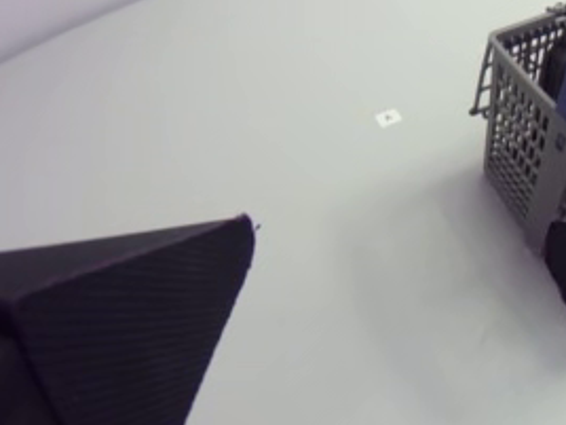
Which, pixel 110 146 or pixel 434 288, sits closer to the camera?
pixel 434 288

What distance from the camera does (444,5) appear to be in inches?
17.39

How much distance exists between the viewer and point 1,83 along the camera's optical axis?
560 mm

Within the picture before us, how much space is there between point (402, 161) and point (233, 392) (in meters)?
0.20

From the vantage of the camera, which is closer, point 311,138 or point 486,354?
point 486,354

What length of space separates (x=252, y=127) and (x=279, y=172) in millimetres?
59

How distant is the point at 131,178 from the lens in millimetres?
395

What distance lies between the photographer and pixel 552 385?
22.4 cm

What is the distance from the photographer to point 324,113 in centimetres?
38.7

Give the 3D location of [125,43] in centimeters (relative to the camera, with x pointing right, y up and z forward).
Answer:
(-19.8, 19.0, 53.3)

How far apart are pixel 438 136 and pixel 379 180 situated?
0.06 m

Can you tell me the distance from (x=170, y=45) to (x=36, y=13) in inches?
10.16

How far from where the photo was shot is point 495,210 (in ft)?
0.97

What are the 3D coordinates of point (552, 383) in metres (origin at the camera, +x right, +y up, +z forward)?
(0.140, -0.103, 0.225)

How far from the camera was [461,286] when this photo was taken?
0.27 metres

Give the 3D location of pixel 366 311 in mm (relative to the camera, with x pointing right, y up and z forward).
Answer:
(47, -60, 282)

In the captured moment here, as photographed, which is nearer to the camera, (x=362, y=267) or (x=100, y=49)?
(x=362, y=267)

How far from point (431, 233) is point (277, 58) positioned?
24.1cm

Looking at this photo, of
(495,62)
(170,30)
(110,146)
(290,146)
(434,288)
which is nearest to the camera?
(495,62)

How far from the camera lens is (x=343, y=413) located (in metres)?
0.25

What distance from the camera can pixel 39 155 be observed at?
447 millimetres

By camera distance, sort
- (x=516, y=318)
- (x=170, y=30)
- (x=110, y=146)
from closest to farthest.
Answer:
(x=516, y=318) < (x=110, y=146) < (x=170, y=30)

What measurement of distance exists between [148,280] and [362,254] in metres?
0.24
